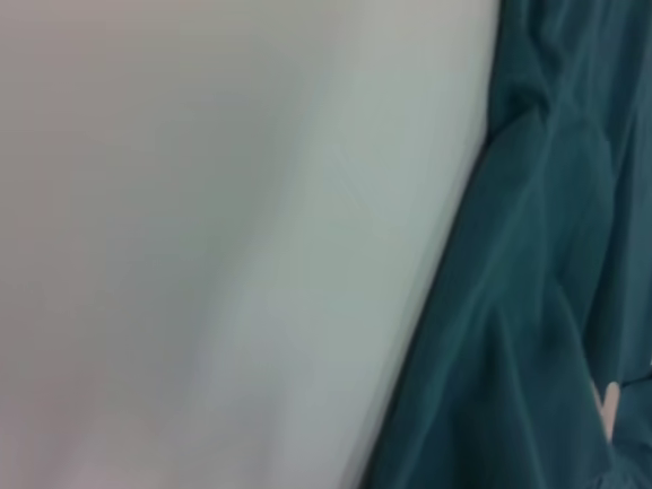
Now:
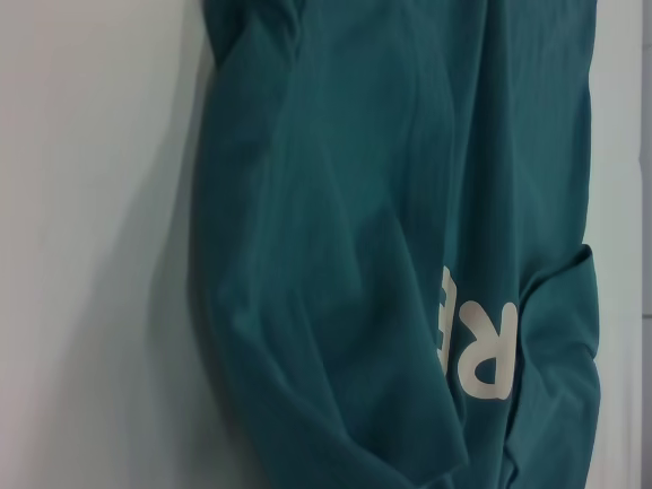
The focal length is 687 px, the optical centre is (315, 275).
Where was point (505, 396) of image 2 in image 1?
hidden
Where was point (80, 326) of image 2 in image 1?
[405, 271]
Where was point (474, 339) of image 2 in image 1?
hidden
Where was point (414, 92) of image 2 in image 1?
[591, 188]
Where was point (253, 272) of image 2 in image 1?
[493, 276]
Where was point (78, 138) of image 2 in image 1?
[429, 147]
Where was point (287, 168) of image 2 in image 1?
[527, 209]
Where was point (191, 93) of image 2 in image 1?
[475, 141]
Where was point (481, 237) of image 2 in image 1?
[599, 323]
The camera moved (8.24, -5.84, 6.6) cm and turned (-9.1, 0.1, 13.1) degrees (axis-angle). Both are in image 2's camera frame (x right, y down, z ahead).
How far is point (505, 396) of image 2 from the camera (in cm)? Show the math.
Same point in image 1: hidden, so can't triangulate
Depth by eye ≈ 35.3 cm
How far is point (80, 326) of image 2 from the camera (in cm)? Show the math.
Same point in image 1: (405, 271)
Lens distortion: small
Corrected for the turn = (405, 271) rotated by (9.1, -0.1, -13.1) degrees = (389, 141)
Disparity in x = 389 − 80 = 309 px
Pixels from centre = 389 − 315 = 74 px
Depth = (focal length × move right − pixels from centre × move ahead) / disparity = (687 × 8.24 − 74 × 6.6) / 309 = (5660.88 − 488.4) / 309 = 5172.48 / 309 = 16.7 cm
